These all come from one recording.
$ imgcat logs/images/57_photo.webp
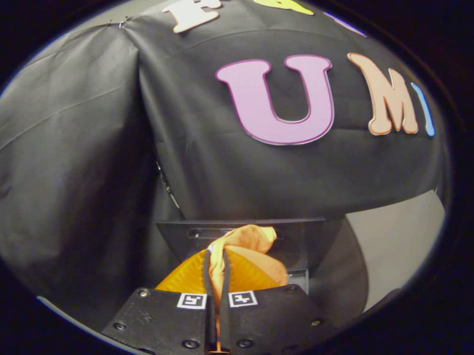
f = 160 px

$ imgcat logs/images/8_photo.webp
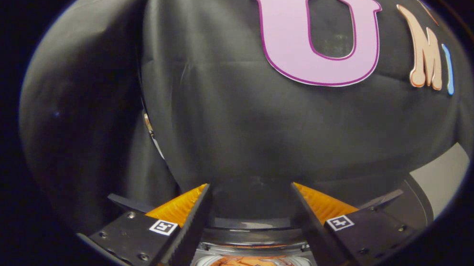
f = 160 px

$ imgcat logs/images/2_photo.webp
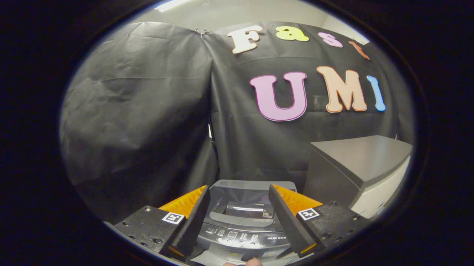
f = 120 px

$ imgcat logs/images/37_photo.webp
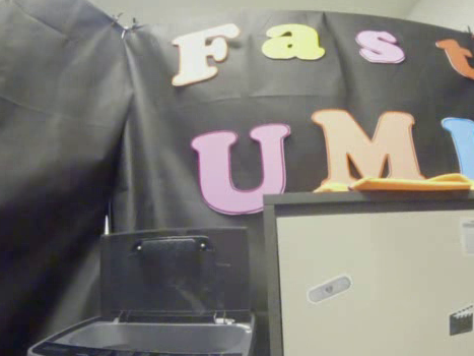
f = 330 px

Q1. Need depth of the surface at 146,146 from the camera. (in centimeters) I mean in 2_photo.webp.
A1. 27.2

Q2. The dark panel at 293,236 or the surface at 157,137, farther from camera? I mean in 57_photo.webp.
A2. surface at 157,137

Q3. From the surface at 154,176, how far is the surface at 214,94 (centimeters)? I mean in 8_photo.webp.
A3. 25.8

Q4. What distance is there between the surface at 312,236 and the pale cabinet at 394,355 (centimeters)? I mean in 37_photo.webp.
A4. 20.5

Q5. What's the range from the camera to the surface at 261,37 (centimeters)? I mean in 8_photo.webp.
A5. 23.5

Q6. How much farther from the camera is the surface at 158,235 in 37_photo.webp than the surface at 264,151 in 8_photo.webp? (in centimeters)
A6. 33.9

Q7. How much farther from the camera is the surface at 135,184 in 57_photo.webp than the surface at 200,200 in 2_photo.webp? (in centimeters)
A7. 27.0

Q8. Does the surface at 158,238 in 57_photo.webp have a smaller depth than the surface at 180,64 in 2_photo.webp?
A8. No.

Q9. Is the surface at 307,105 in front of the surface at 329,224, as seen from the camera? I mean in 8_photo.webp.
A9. No.

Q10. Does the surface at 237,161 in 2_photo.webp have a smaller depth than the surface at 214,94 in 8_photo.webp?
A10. No.

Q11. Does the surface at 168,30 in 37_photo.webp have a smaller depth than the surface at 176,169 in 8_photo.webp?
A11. No.

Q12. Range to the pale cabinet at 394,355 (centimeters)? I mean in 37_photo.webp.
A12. 32.1

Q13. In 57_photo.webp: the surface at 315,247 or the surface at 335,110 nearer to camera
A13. surface at 315,247

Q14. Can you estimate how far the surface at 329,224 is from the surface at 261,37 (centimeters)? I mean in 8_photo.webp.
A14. 31.7

